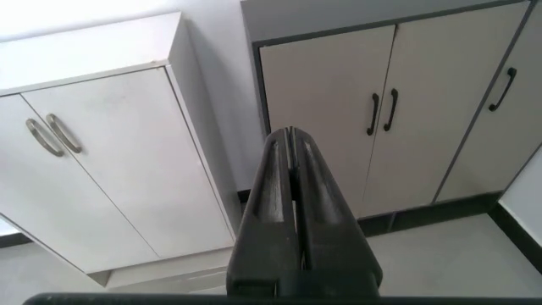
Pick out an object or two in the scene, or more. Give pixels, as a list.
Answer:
- white cabinet [111,161]

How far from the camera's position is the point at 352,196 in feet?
3.345
